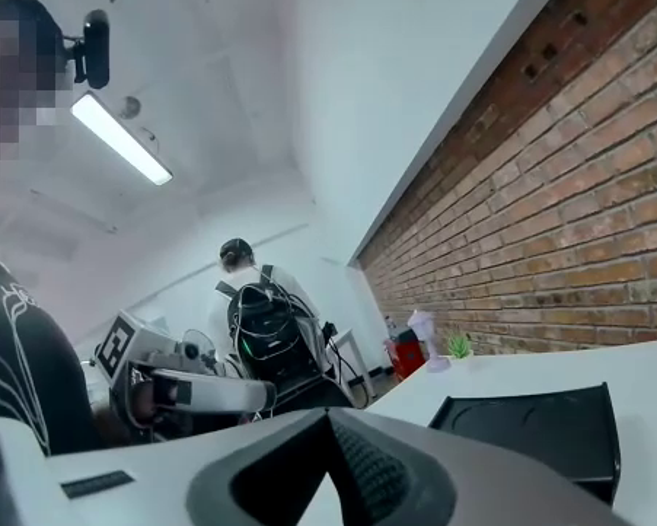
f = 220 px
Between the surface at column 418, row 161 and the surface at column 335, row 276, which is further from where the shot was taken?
surface at column 335, row 276

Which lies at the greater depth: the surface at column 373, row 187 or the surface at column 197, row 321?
surface at column 197, row 321

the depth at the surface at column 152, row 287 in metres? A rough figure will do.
2.4

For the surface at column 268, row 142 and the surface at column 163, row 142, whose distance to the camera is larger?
surface at column 268, row 142

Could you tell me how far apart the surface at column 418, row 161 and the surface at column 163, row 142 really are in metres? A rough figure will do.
2.3

